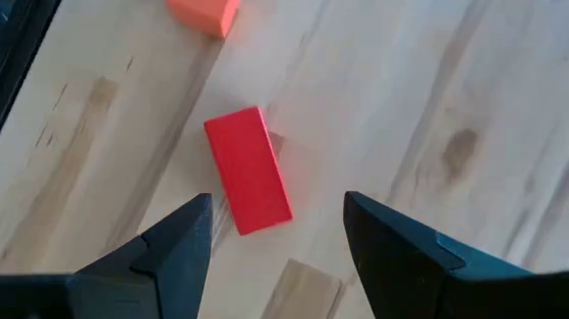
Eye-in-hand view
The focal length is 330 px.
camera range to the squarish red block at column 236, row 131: 164 mm.
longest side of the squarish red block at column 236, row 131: 60 mm.
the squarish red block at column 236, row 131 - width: 28 mm.
